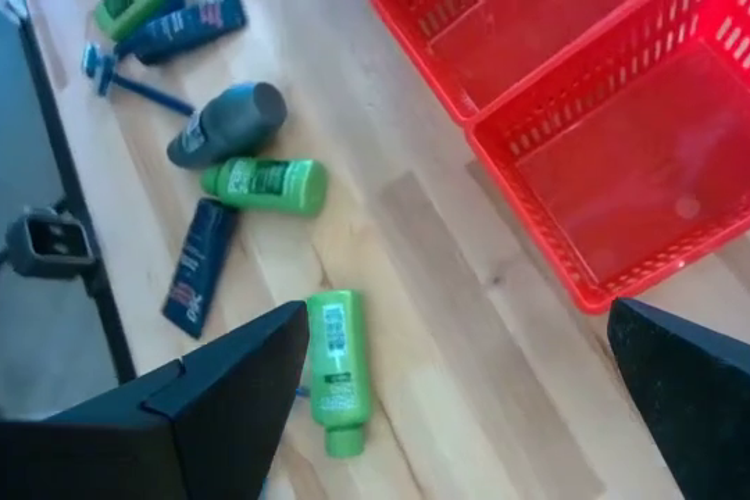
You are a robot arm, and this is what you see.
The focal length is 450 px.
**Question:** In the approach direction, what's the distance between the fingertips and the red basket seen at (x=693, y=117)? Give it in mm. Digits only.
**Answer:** 159

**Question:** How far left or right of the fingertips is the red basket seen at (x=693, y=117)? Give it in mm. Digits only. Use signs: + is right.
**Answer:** +135

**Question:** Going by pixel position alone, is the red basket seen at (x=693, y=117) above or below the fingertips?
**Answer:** above

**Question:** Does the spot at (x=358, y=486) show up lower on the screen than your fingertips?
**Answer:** yes

